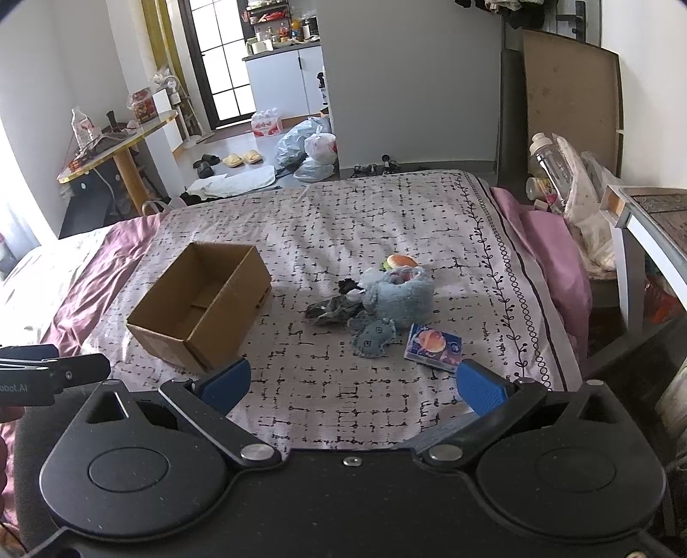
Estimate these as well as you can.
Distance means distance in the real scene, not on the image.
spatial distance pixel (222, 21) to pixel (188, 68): 0.6 meters
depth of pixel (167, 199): 1.6 meters
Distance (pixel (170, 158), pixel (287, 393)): 2.0 meters
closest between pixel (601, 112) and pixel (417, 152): pixel (601, 112)
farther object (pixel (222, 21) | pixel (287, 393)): pixel (222, 21)
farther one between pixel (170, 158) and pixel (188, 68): pixel (188, 68)
